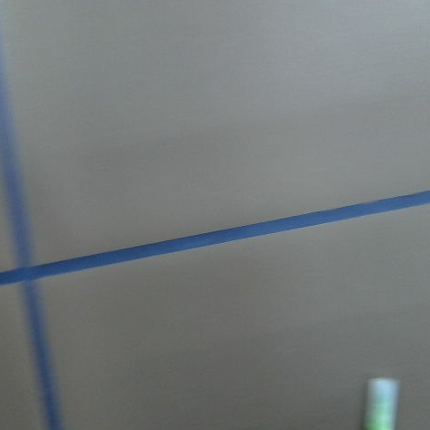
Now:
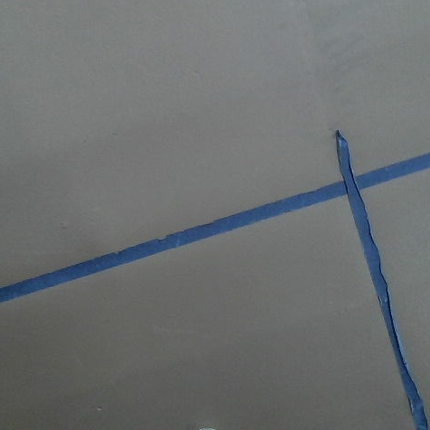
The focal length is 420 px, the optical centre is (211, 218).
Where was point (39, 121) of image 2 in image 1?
[333, 77]
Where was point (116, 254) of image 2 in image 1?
[380, 201]
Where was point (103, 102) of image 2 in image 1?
[390, 69]
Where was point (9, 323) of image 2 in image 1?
[277, 248]
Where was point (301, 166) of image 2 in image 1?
out of view
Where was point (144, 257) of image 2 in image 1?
[404, 208]
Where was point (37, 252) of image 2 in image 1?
[312, 190]
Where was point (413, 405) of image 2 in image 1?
out of view
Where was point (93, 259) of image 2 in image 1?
[359, 203]
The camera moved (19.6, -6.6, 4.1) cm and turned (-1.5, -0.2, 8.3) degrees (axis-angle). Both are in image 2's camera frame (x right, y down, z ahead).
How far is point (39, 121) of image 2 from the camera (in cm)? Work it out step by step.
Match in image 1: (333, 77)
Lens distortion: small
With the camera's turn undone = (333, 77) rotated by (1.5, 0.2, -8.3) degrees = (313, 48)
Disparity in x = 313 - 39 = 274 px
Pixels from centre = 313 - 211 = 102 px
Depth = (focal length * move right - pixels from centre * move ahead) / disparity = (420 * 19.6 - 102 * 4.1) / 274 = (8232 - 418.2) / 274 = 7813.8 / 274 = 28.5 cm
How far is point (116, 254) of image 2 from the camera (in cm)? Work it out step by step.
Match in image 1: (380, 201)
Lens distortion: small
With the camera's turn undone = (380, 201) rotated by (1.5, 0.2, -8.3) degrees = (377, 166)
Disparity in x = 377 - 116 = 261 px
Pixels from centre = 377 - 211 = 166 px
Depth = (focal length * move right - pixels from centre * move ahead) / disparity = (420 * 19.6 - 166 * 4.1) / 261 = (8232 - 680.6) / 261 = 7551.4 / 261 = 28.9 cm
